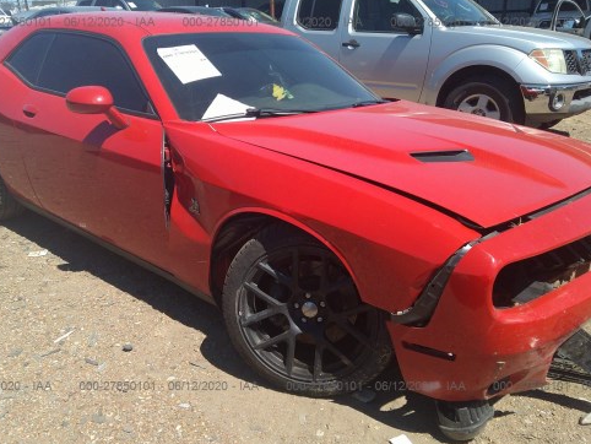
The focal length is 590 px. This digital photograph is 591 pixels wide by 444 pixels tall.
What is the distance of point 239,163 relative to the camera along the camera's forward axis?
2.51m

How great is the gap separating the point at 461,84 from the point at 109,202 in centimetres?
471

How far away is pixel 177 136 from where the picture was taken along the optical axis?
277 cm

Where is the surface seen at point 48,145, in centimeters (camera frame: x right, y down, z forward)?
(-147, -46, 349)

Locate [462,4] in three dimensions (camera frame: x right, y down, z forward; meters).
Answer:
(2.04, -2.66, 7.36)

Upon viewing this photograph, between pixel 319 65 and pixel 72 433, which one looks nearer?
pixel 72 433

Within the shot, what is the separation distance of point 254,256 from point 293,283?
0.67ft

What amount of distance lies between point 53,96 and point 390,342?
256 cm

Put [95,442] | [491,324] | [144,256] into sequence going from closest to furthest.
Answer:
1. [491,324]
2. [95,442]
3. [144,256]

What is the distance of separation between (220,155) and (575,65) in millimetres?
5385

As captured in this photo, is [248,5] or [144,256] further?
[248,5]

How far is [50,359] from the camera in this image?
112 inches

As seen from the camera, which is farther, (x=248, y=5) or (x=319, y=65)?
(x=248, y=5)

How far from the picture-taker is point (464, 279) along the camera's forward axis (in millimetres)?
1878

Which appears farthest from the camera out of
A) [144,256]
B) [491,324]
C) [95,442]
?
[144,256]

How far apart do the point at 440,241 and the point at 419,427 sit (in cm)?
92

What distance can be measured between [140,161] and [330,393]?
1427 mm

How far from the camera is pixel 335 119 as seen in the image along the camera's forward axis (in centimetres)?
295

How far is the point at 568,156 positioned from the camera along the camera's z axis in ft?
8.68

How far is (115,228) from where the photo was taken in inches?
127

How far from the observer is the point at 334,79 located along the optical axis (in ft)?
11.9

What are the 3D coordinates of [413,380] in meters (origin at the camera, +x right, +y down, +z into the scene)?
(0.43, 0.58, 2.18)

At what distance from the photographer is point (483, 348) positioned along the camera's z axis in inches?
76.4
